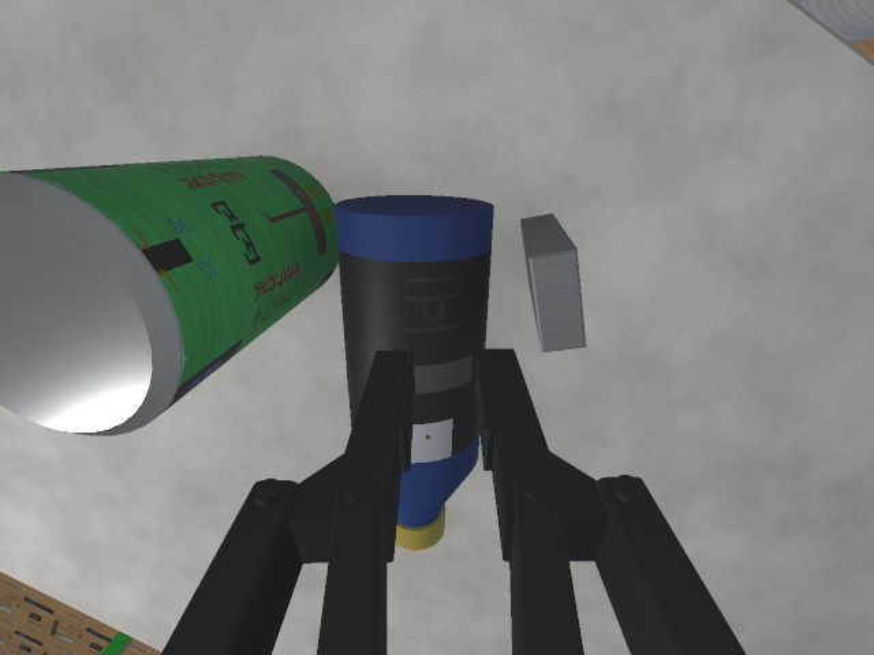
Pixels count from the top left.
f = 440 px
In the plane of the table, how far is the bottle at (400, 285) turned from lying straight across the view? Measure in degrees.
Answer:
Approximately 89°.
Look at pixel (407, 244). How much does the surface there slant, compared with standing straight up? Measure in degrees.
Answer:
Approximately 85°.
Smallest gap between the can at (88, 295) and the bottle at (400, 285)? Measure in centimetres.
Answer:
Approximately 0.9 cm.
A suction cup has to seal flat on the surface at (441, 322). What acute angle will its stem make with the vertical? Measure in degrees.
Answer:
Approximately 29°.
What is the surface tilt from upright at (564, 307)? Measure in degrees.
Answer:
Approximately 90°.
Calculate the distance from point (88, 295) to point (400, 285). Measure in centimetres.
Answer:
Approximately 8.4 cm.
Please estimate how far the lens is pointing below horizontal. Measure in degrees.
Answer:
Approximately 66°.
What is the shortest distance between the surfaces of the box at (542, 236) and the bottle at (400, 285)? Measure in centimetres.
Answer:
Approximately 1.1 cm.
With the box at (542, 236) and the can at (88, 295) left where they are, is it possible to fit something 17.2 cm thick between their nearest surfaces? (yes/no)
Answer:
No.
